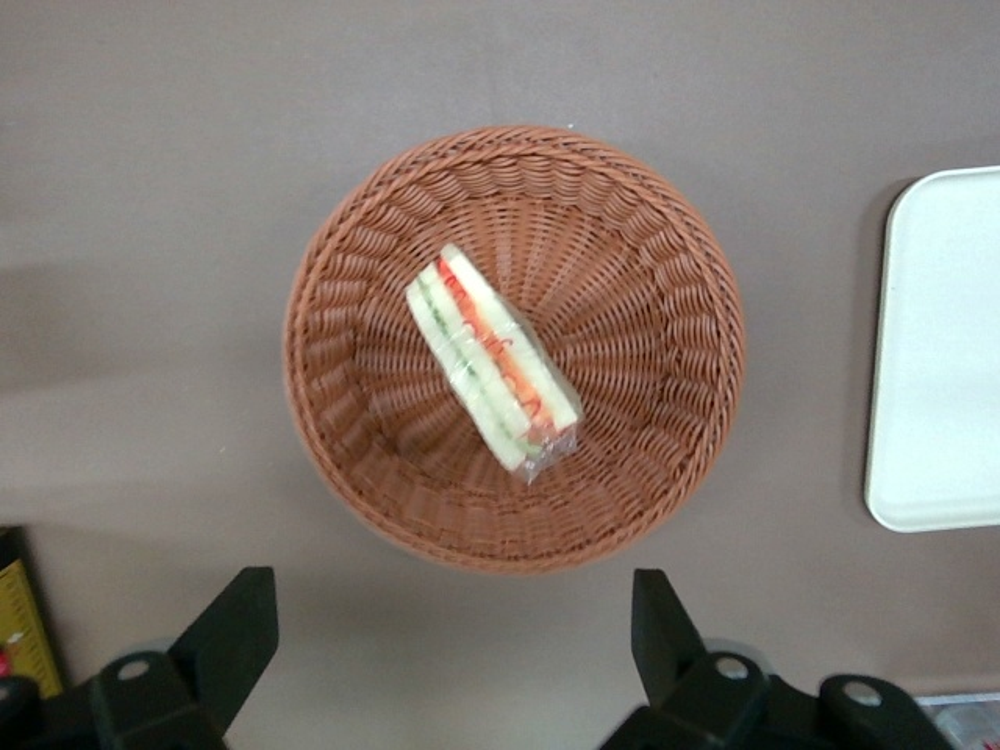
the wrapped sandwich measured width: 0.055m
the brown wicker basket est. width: 0.286m
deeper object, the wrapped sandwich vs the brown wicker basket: The brown wicker basket
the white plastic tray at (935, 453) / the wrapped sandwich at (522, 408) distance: 0.349m
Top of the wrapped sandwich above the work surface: 0.131m
